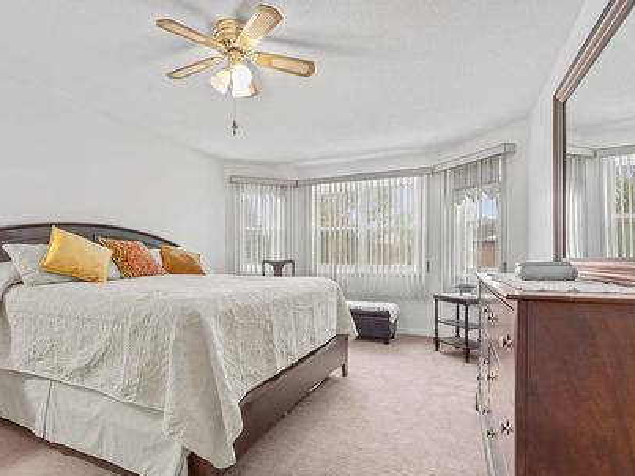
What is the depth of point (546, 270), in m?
1.541
